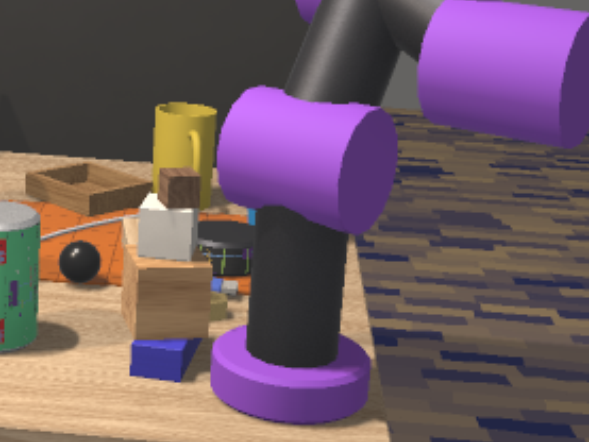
[INFO] camera depth of the block @ (179, 188): 38.9 in
[INFO] the cube @ (166, 296) camera distance: 39.2 in
[INFO] the mug @ (186, 143)-point (241, 287) closer to camera: Point (241, 287)
[INFO] point (192, 239) camera depth: 39.6 in
[INFO] 3D dist the block @ (179, 188) to the mug @ (186, 143): 17.1 in
[INFO] the cube @ (166, 296) ↔ point (62, 273) distance: 8.3 in
[INFO] depth to point (166, 375): 39.2 in
